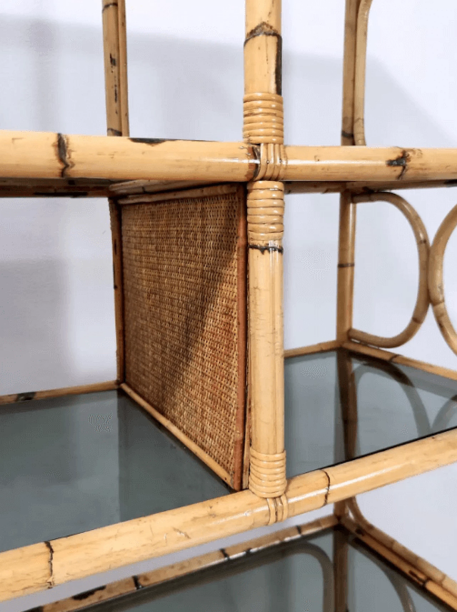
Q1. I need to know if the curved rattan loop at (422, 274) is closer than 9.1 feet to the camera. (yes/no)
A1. Yes

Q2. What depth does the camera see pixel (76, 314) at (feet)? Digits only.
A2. 7.3

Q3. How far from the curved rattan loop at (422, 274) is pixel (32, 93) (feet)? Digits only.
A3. 3.2

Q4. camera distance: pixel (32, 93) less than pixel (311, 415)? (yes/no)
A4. No

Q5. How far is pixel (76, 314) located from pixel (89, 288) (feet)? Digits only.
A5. 0.2

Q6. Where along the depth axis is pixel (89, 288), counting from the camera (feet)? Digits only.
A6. 7.3

